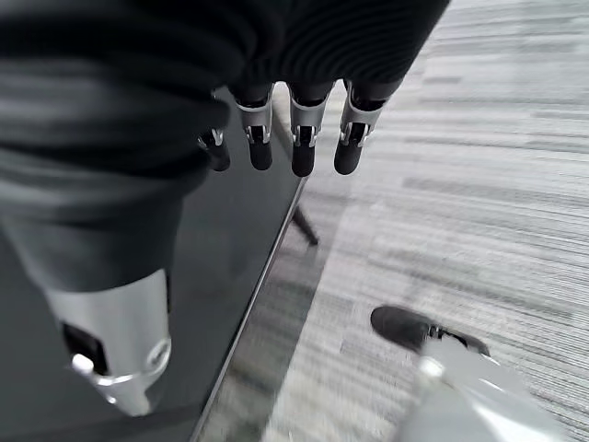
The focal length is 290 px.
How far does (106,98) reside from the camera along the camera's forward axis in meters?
0.046

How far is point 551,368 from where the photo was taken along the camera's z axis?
1.533 feet

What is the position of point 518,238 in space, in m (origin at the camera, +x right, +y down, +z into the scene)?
(0.455, 0.005, 0.558)

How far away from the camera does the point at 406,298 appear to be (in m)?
0.585

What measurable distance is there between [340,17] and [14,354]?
0.255 meters

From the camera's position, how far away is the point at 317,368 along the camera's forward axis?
1.951 ft

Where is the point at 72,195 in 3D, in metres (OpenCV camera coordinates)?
(-0.037, -0.007, 0.052)

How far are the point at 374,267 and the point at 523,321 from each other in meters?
0.264

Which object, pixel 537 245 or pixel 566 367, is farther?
pixel 537 245

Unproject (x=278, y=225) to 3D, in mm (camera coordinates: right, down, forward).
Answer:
(-3, -16, 445)

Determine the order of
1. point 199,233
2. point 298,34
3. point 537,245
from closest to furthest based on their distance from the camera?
point 298,34
point 199,233
point 537,245

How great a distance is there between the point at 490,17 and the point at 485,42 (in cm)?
9.8

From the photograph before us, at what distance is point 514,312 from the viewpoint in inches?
20.27

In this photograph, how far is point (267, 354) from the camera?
2.106ft

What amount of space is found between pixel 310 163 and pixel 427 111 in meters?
0.712

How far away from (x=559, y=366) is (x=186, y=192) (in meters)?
0.653

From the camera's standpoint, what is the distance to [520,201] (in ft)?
1.911

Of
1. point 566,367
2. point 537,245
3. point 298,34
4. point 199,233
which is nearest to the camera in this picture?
point 298,34

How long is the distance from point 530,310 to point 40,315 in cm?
67.8

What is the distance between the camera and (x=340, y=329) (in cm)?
60.8

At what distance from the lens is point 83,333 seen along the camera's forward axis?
69 millimetres

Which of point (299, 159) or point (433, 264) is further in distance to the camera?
point (433, 264)
